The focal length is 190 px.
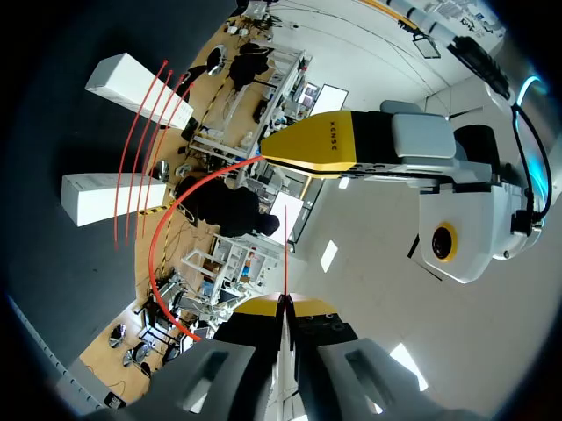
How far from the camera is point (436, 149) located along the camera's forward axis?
62 millimetres

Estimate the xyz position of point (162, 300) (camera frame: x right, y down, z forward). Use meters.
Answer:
(-1.643, 1.150, 1.884)

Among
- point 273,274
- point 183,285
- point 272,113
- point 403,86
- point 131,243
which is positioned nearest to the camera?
point 131,243

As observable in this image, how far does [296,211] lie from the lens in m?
2.303

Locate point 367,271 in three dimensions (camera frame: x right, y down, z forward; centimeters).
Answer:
(112.0, 77.7, 227.3)

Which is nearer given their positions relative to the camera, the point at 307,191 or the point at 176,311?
the point at 176,311

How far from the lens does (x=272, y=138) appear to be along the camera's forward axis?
91 millimetres

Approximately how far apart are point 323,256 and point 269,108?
10.986ft

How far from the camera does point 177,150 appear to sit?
1.610 meters

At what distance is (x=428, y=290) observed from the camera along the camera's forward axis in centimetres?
115.5

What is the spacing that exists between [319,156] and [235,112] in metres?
3.126

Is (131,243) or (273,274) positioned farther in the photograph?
(273,274)

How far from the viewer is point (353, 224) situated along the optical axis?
10.887ft

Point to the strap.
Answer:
(153, 247)

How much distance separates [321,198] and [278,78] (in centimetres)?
420.7

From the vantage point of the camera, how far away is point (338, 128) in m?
0.075

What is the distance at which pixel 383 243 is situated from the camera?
7.186ft

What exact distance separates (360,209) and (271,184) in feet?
5.664
